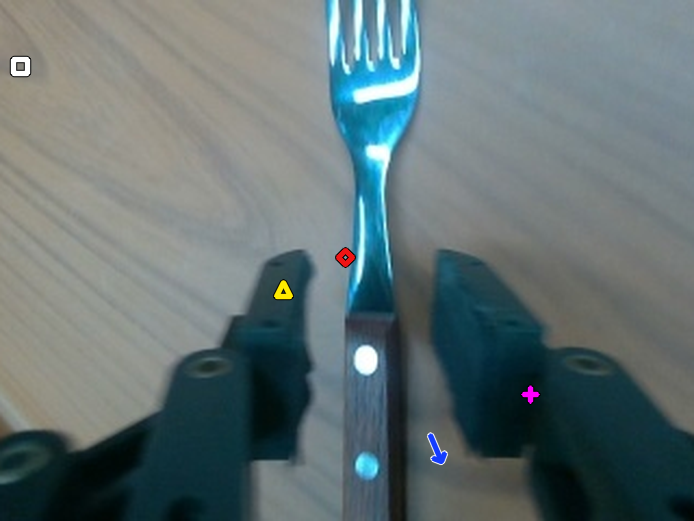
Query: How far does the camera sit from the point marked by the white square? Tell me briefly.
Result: 161 millimetres, roughly.
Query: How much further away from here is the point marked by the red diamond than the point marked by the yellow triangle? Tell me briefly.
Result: 45 millimetres, approximately.
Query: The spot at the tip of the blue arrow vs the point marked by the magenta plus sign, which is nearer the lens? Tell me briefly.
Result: Should be the point marked by the magenta plus sign.
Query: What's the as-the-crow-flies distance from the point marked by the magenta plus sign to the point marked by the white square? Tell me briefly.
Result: It's about 190 millimetres.
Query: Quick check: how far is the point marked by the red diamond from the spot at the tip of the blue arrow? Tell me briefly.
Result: Straight line: 59 millimetres.
